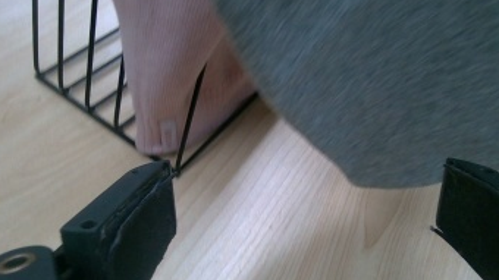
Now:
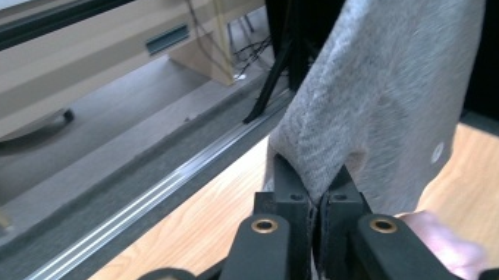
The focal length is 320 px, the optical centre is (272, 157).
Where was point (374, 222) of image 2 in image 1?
on the gripper
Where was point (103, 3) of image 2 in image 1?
out of view
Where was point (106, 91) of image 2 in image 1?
out of view
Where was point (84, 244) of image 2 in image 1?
out of view
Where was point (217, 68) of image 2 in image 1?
out of view
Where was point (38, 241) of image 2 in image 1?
out of view
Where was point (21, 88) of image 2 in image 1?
out of view
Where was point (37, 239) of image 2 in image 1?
out of view
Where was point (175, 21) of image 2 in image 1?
out of view
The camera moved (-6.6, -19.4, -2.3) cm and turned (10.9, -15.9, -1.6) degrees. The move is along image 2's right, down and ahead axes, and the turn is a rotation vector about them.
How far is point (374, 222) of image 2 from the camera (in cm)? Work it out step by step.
Same point in image 1: it moves with the camera, so can't triangulate
Depth by eye ≈ 7.4 cm
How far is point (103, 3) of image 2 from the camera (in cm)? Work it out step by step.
Same point in image 1: out of view, so can't triangulate
Depth by eye ≈ 80.5 cm
